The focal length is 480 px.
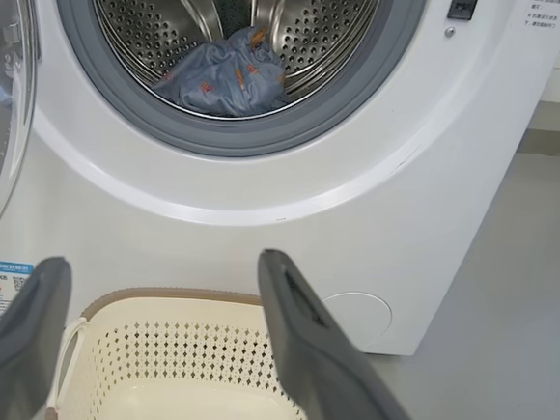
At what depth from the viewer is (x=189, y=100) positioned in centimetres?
57.6

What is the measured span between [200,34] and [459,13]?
412 mm

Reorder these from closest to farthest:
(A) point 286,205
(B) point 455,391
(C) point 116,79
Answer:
(C) point 116,79
(A) point 286,205
(B) point 455,391

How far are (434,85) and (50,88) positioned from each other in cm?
35.5

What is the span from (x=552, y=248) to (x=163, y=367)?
2.454ft

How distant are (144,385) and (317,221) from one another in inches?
11.23

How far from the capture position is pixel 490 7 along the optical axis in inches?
16.71

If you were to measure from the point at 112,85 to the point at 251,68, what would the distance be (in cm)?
21.2

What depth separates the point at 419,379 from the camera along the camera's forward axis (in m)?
0.654

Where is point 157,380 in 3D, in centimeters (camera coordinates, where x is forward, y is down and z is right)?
(56.7, 20.8, -14.8)

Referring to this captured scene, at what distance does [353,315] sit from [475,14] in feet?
1.143

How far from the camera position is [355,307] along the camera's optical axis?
1.963 feet

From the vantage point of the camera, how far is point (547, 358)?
28.66 inches

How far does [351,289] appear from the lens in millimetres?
580

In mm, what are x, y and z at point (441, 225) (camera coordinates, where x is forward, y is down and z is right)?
(536, 15, 161)

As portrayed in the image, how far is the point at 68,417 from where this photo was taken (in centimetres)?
41.6

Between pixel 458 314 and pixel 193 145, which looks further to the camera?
pixel 458 314

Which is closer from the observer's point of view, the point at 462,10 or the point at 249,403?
the point at 462,10

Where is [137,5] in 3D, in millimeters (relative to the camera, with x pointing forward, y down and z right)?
(653, -301, -206)

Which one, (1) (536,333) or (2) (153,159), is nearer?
(2) (153,159)

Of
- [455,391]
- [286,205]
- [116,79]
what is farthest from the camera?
[455,391]

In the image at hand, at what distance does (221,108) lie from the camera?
580mm

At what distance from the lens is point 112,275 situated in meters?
0.535
